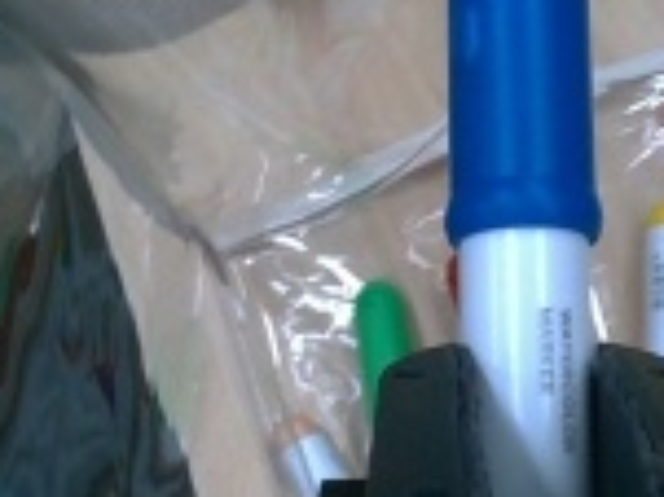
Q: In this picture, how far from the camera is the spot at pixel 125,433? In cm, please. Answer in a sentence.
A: That's 33.0 centimeters.
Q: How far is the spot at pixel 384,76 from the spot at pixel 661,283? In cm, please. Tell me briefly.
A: About 12.0 centimeters.
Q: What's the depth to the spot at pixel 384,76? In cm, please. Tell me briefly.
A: Roughly 33.7 centimeters.
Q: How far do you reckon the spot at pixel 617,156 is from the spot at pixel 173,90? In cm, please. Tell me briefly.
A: ~15.5 centimeters
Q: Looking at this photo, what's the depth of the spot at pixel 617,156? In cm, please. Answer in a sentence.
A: The camera is 31.0 centimeters from the spot at pixel 617,156.
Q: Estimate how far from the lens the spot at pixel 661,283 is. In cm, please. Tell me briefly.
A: Maybe 28.2 centimeters.
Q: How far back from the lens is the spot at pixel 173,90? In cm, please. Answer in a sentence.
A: The camera is 35.1 centimeters from the spot at pixel 173,90.
